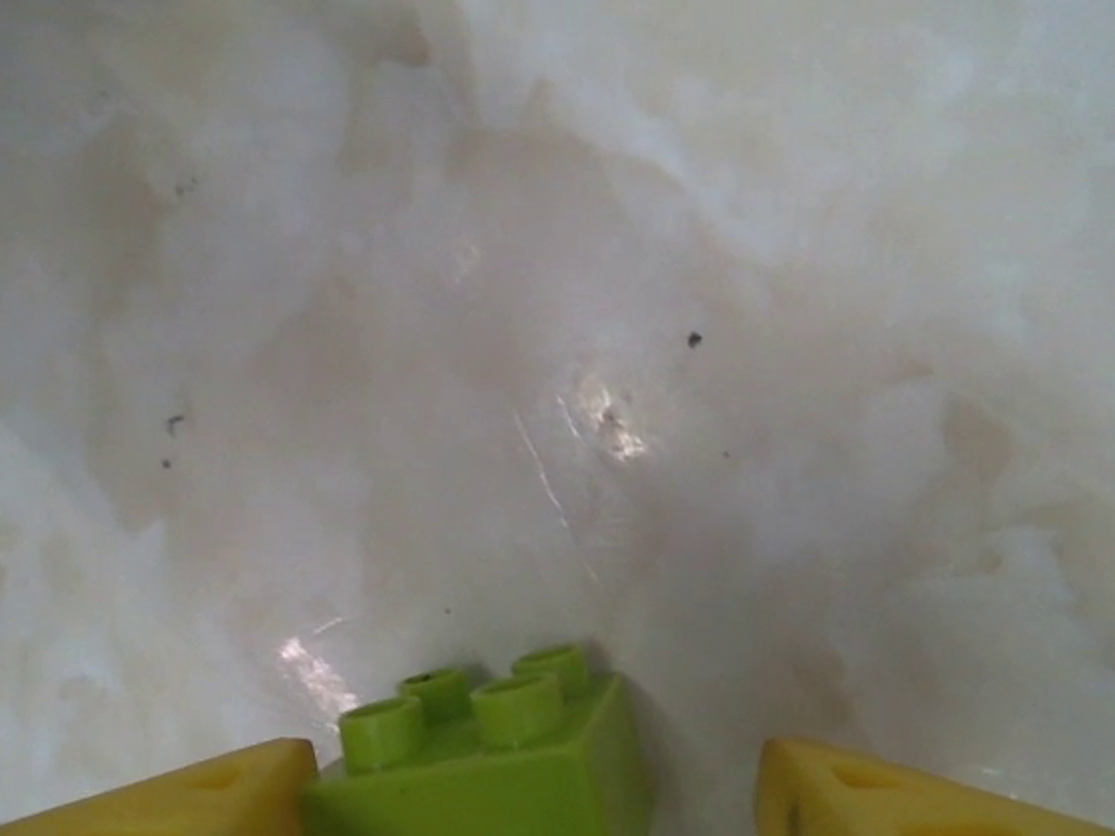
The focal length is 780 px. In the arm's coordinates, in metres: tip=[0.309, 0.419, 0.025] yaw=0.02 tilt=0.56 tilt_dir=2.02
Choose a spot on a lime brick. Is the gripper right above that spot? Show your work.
Lime brick: pixel (486, 821)
Where the gripper would land: (540, 778)
Error right in the picture: about -0.002 m
Error up in the picture: about 0.000 m
Picture right, in the arm's axes = (cos(yaw), sin(yaw)) = (cos(0.02), sin(0.02)) = (1.000, 0.020)
Picture up, in the arm's axes = (-sin(yaw), cos(yaw)) = (-0.020, 1.000)
Move = error right * picture right + error up * picture up = -0.002 * (1.000, 0.020) + 0.000 * (-0.020, 1.000) = (-0.002, 0.000) m
Target = tip + move = (0.309, 0.419) + (-0.002, 0.000) = (0.307, 0.419) m
Length of the move = sqrt((-0.002)^2 + 0.000^2) = 0.002 m
Lined up (within 0.02 m)? 0.002 < 0.02, so yes
